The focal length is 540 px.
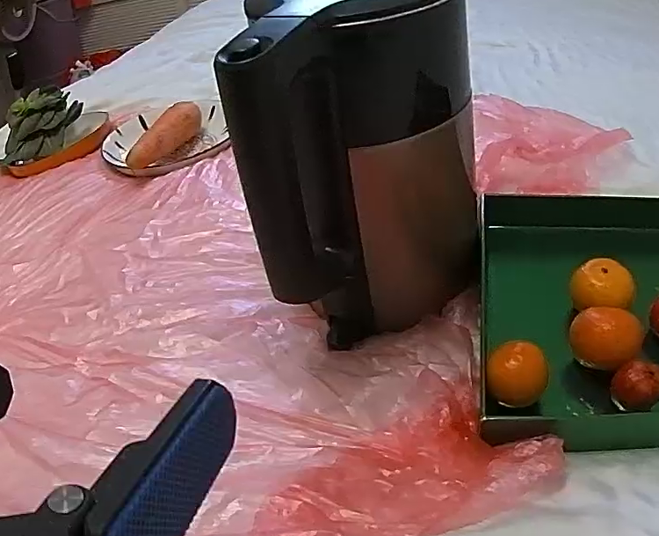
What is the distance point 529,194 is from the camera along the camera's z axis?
1.359 feet

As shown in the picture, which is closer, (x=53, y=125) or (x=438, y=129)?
(x=438, y=129)

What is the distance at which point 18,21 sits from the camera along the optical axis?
5.757 ft

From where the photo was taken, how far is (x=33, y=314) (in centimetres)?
41.8

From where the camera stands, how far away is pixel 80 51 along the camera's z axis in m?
2.177

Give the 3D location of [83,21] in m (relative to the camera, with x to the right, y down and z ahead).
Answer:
(-1.221, -1.086, 2.175)

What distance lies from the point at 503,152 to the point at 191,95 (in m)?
0.520

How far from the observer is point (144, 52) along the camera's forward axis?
1120 millimetres

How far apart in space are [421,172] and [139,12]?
2276 mm

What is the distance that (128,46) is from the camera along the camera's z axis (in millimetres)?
2207

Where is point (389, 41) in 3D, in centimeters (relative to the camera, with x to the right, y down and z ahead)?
(2.6, -11.1, 25.0)

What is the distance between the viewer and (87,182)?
1.946 ft

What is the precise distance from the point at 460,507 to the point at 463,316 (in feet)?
0.483

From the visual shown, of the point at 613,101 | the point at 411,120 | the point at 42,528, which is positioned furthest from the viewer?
the point at 613,101

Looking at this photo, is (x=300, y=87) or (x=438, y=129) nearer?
(x=300, y=87)

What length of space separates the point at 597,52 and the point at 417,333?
68.7 cm

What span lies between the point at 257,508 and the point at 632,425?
0.197 m

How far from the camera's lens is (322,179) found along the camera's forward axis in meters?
0.303

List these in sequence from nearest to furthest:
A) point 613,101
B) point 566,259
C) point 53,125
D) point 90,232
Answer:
point 566,259
point 90,232
point 613,101
point 53,125

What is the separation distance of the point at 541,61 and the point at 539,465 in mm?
706

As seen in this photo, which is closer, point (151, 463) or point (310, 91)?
point (151, 463)

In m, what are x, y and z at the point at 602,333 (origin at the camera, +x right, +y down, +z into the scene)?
(0.157, 0.041, 0.286)

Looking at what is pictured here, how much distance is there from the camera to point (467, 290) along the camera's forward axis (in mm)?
374
